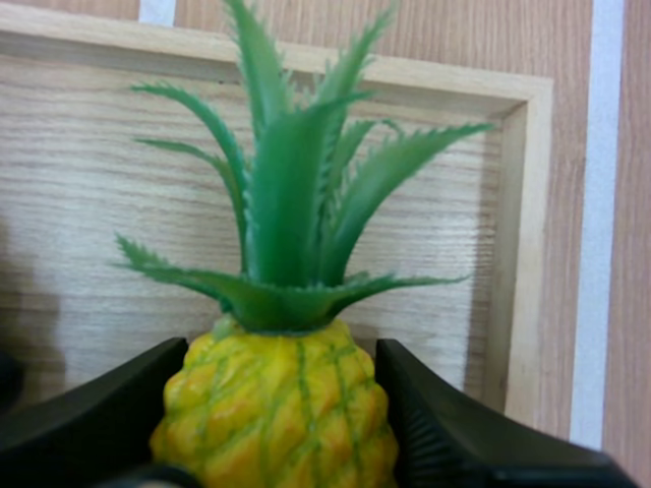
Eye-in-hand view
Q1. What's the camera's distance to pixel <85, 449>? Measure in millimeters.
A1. 72

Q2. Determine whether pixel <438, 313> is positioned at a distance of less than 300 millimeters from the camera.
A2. yep

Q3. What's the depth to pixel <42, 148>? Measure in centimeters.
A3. 12.5

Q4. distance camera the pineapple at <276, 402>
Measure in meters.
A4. 0.076

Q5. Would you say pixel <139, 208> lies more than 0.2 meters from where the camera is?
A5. nope

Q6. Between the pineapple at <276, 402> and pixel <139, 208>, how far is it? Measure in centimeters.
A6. 8.3

